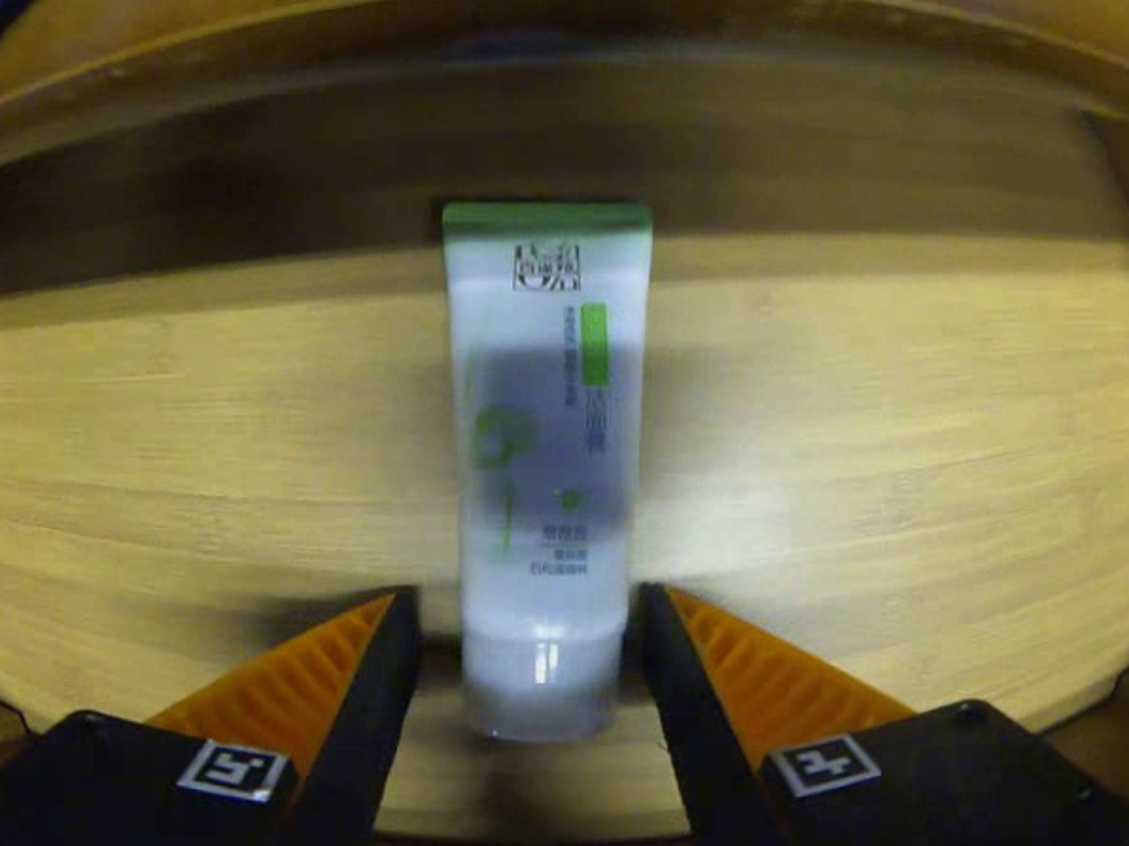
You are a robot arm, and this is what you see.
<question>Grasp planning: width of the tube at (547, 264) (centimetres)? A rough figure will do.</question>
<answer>4 centimetres</answer>
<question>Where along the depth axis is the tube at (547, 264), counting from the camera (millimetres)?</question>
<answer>144 millimetres</answer>
